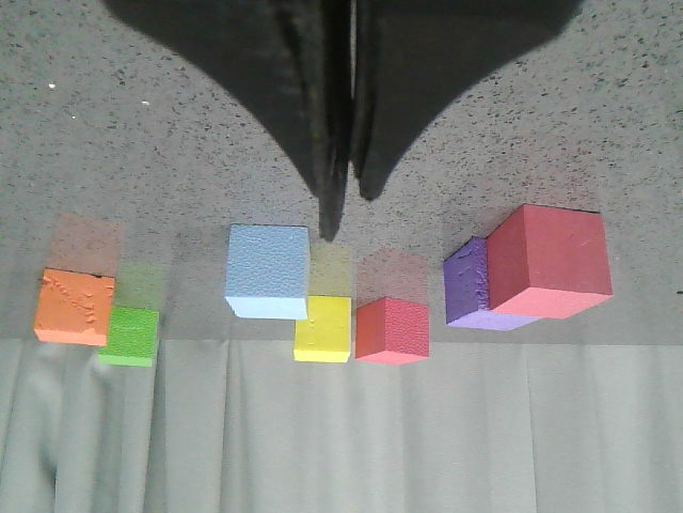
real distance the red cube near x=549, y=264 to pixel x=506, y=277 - 34 millimeters
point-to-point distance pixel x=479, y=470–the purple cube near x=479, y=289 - 414 millimeters
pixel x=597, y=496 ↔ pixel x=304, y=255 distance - 563 millimeters
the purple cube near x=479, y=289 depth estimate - 401 millimeters
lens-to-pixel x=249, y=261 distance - 393 millimeters
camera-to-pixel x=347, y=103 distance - 101 millimeters
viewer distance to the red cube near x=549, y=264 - 348 millimeters
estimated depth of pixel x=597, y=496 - 697 millimeters
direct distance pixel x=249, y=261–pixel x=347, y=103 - 301 millimeters
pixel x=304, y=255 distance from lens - 395 millimeters
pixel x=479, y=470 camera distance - 718 millimeters
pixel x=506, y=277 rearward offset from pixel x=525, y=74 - 132 millimeters
